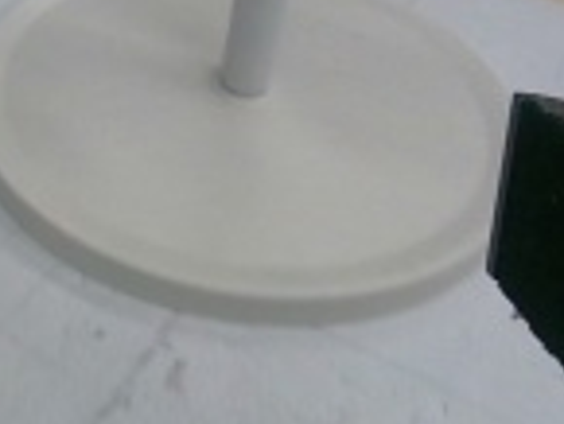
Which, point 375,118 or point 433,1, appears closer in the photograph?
point 375,118

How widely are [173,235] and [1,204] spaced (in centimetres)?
6.0

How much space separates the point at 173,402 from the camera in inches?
9.26

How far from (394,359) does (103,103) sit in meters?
0.132

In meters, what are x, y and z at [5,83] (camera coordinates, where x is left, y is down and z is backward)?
(0.102, -0.047, -0.299)

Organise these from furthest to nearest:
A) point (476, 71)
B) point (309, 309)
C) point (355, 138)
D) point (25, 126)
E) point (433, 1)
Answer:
point (433, 1)
point (476, 71)
point (355, 138)
point (25, 126)
point (309, 309)

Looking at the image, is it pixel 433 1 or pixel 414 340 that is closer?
pixel 414 340

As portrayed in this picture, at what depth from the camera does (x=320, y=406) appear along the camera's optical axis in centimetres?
24.6

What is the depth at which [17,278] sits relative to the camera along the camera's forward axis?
25.3 cm

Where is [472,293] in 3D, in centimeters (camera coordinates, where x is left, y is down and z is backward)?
(-5.8, 2.5, -28.9)

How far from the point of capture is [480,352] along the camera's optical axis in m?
0.272

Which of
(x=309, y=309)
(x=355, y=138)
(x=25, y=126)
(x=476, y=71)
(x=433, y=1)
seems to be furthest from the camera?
(x=433, y=1)

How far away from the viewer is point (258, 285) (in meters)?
0.257

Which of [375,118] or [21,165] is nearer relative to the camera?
[21,165]

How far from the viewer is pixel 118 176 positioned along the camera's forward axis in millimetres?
277

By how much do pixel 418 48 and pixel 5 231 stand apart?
0.192 meters

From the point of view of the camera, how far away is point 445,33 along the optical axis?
1.247 ft

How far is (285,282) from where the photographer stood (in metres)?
0.260

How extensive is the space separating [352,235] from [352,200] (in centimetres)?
1.6

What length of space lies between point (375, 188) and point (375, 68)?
72 mm

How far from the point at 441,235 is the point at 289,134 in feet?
0.204

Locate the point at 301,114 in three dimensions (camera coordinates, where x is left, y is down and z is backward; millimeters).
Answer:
(-6, -36, -320)

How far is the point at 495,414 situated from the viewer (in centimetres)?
25.8
